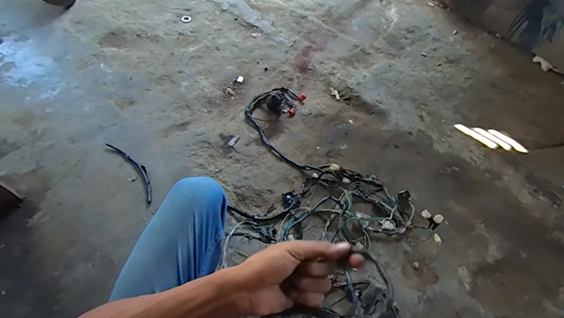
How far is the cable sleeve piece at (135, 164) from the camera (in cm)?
94.5
